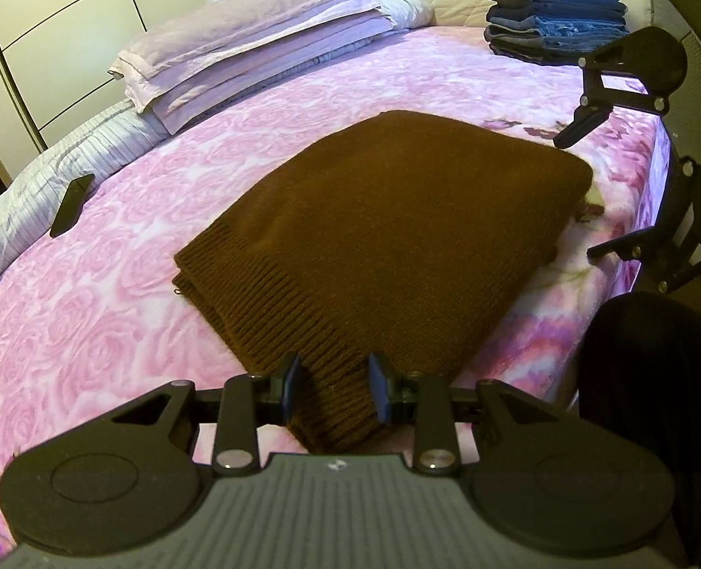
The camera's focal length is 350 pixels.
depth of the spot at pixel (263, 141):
45.8 cm
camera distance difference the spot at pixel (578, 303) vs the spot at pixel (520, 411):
8.7 cm
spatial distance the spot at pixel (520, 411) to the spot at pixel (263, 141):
48.2 cm
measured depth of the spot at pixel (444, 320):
16.1 cm
